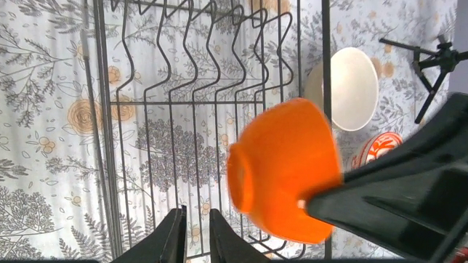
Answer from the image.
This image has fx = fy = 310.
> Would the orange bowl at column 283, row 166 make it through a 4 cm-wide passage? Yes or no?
no
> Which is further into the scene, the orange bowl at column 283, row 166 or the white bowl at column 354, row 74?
the white bowl
